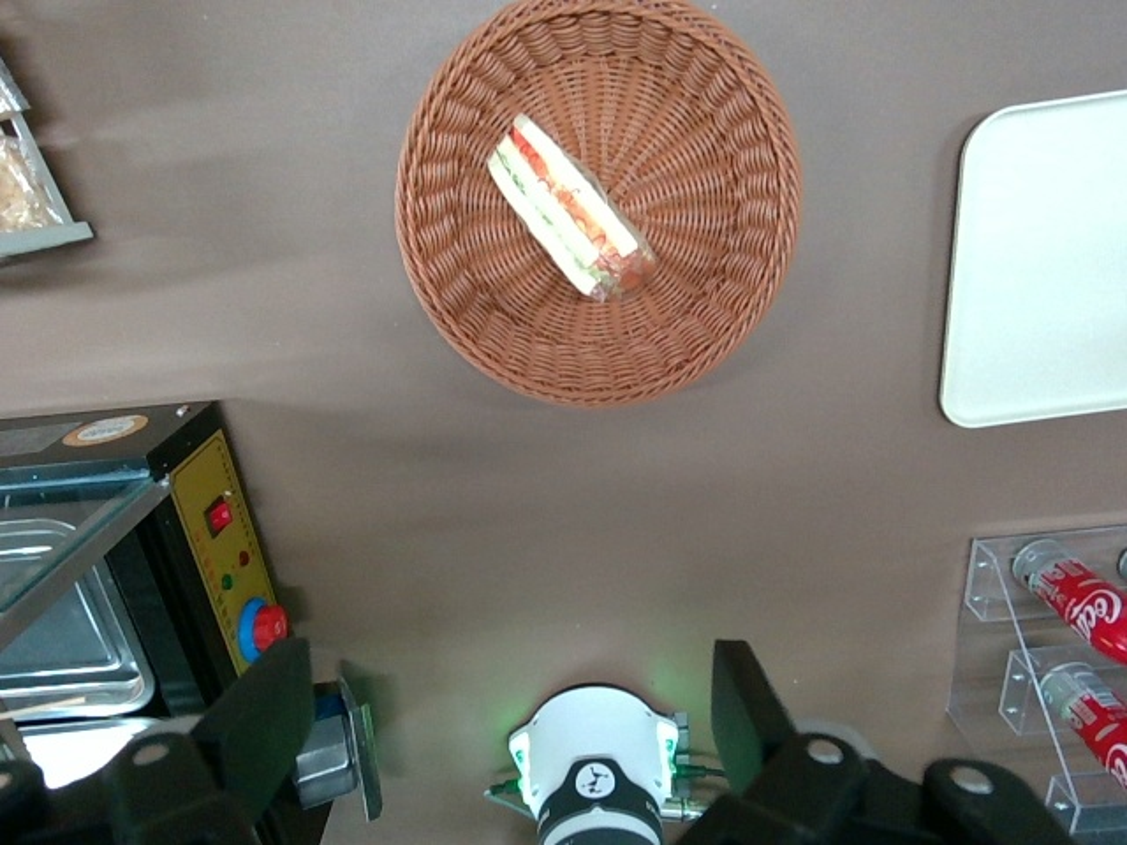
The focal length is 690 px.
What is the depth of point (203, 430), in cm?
57.1
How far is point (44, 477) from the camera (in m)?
0.493
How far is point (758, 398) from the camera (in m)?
0.609
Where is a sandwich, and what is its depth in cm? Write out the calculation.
Location: (567, 201)
Endpoints: (531, 235), (596, 183)
Size in pixels = sqrt((596 - 531)^2 + (235 - 183)^2) = 83 px
Physical size ≈ 5.5 cm
Depth = focal length * physical size / size in pixels = 690 * 5.5 / 83 = 45.7 cm
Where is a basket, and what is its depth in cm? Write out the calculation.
Location: (705, 266)
Endpoints: (395, 203), (800, 203)
Size in pixels = 800 - 395 = 405 px
Physical size ≈ 29.2 cm
Depth = focal length * physical size / size in pixels = 690 * 29.2 / 405 = 49.7 cm
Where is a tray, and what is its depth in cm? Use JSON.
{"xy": [1041, 266], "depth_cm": 56.4}
